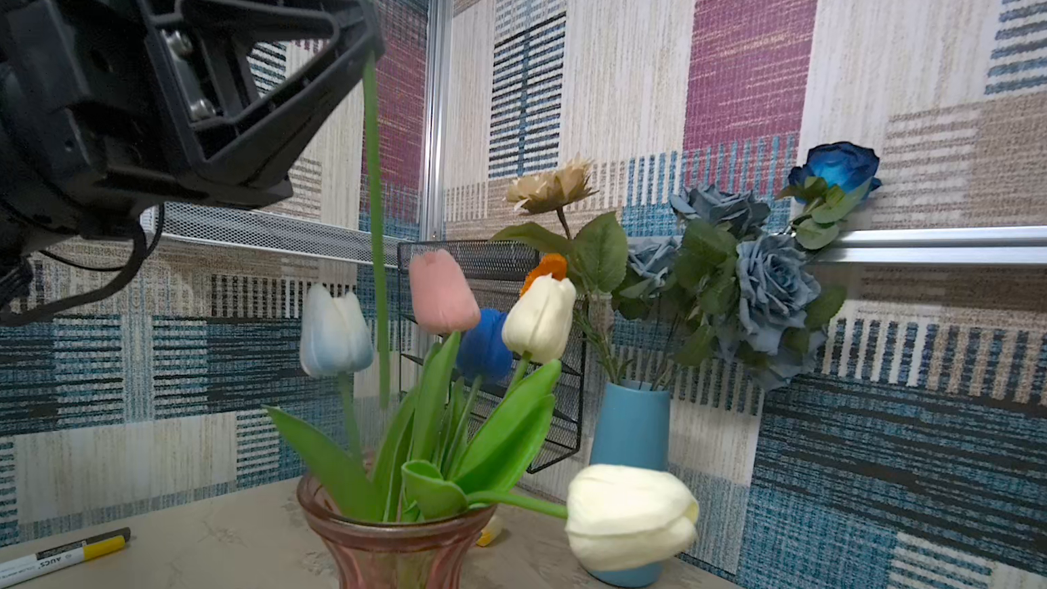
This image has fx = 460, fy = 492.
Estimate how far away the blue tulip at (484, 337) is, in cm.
26.8
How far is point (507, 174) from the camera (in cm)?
81.6
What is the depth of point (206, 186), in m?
0.172
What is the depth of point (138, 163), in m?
0.160
